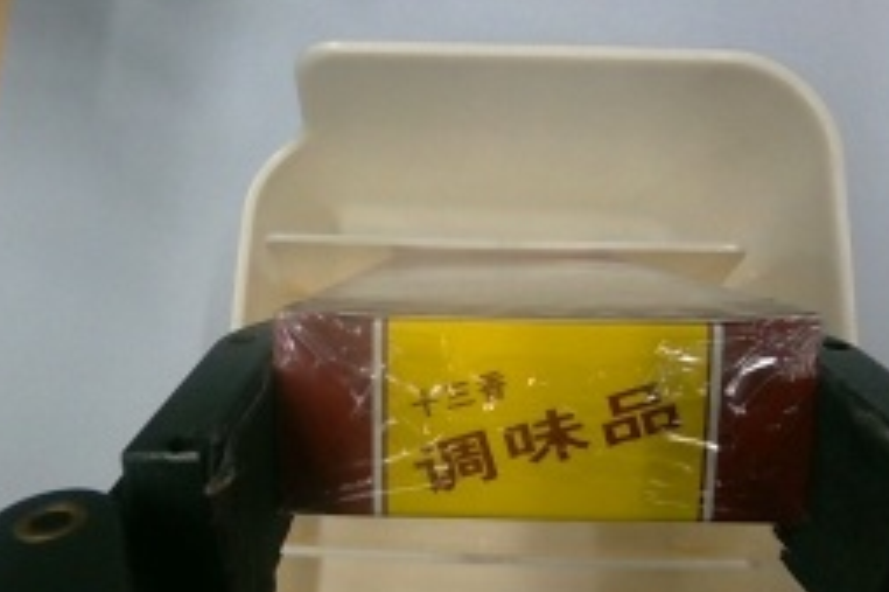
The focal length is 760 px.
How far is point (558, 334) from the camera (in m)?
0.071
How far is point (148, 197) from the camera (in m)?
0.263
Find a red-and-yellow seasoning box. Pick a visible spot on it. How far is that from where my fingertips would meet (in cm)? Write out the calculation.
Where the fingertips would meet: pixel (510, 383), depth ≈ 11.2 cm
Red-and-yellow seasoning box: pixel (579, 387), depth ≈ 7.2 cm
Forward = object depth − fingertip depth = 7.2 − 11.2 = -4.0 cm
Right of the fingertips ≈ 0.3 cm
Down from the fingertips ≈ -0.2 cm
Straight-line distance = √(forward² + right² + down²) = √((-4.0)² + 0.3² + (-0.2)²) = 4.0 cm
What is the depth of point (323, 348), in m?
0.073
